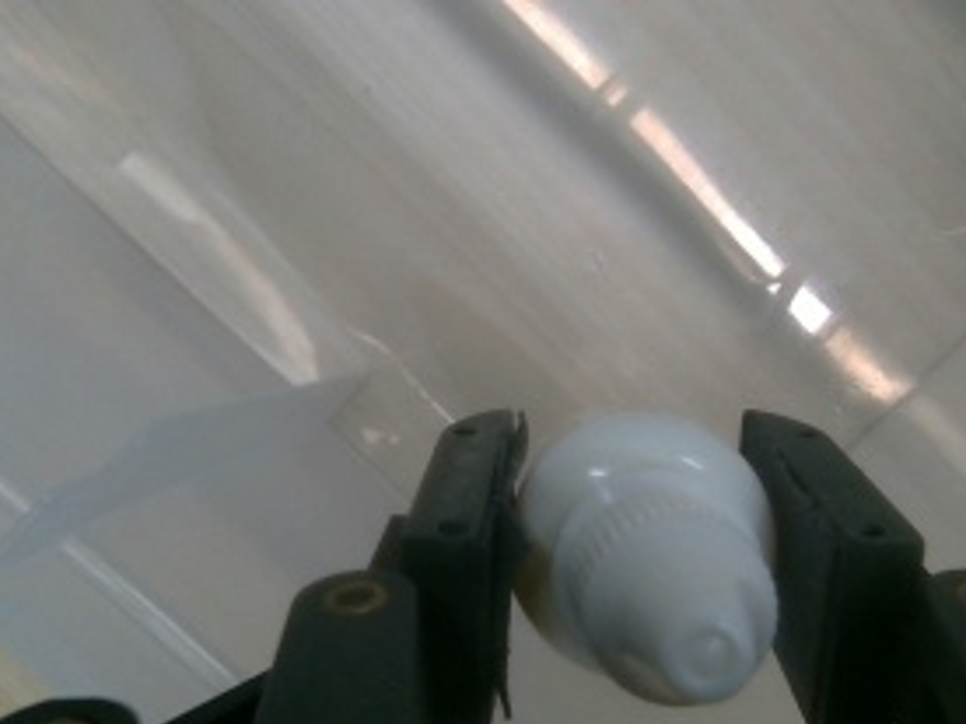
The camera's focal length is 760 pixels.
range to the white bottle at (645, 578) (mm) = 71
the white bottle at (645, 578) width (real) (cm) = 2.6
